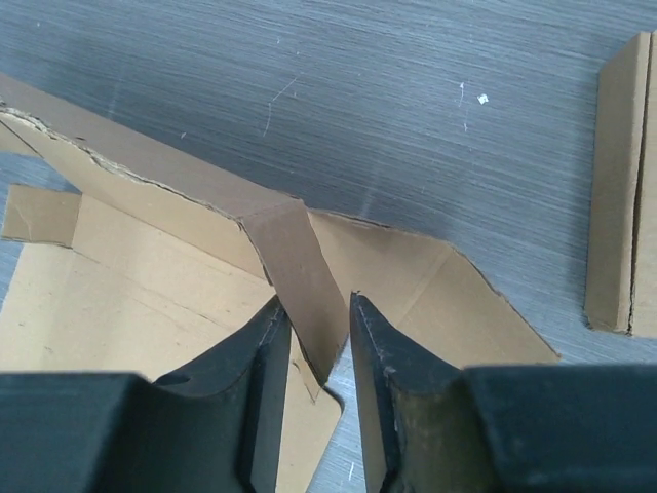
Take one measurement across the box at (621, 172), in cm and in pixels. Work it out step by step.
Real size: about 17.8 cm
Opposite edges: (621, 51), (621, 332)
Size in pixels = 332 - 51 = 281 px
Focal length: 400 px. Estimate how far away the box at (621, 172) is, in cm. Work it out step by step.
Distance from the camera = focal length * real size / size in pixels = 400 * 17.8 / 281 = 25.3 cm
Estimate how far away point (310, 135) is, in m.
0.345
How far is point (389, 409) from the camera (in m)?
0.064
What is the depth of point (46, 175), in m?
0.410
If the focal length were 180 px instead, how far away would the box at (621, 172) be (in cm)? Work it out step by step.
Distance from the camera = focal length * real size / size in pixels = 180 * 17.8 / 281 = 11.4 cm
